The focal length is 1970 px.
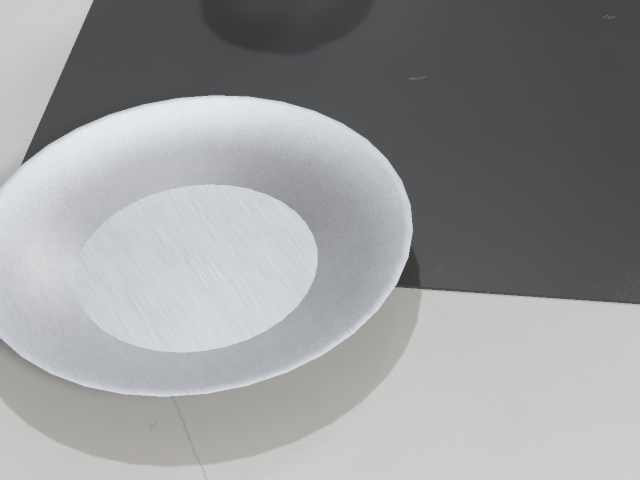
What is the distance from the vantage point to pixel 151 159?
692 mm

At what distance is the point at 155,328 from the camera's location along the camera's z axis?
0.638 metres

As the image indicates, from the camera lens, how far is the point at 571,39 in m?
0.742

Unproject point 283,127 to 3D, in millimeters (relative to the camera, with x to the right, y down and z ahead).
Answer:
(-13, -40, 692)

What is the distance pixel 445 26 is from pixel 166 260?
16.2 centimetres

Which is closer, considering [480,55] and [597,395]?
[597,395]

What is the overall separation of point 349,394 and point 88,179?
132 mm

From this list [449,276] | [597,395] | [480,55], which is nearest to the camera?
[597,395]

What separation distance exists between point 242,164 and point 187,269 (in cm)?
5.1

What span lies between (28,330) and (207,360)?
5.9 cm

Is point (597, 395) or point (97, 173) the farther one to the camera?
point (97, 173)

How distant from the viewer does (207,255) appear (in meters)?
0.662

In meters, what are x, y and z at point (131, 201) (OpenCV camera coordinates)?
(-0.066, -0.013, 0.685)

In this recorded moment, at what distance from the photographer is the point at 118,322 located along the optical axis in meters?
0.642

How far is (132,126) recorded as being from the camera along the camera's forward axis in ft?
2.287

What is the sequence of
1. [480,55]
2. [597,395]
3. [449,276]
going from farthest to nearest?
[480,55] > [449,276] > [597,395]

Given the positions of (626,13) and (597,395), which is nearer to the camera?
(597,395)

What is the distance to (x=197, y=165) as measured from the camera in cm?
69.2

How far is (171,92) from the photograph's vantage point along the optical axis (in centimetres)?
73.6

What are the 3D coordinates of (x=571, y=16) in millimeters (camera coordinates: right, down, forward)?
(96, -85, 752)

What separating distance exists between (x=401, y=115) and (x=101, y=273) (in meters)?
0.130

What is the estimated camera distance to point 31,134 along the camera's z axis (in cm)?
72.6

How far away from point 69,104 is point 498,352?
205mm
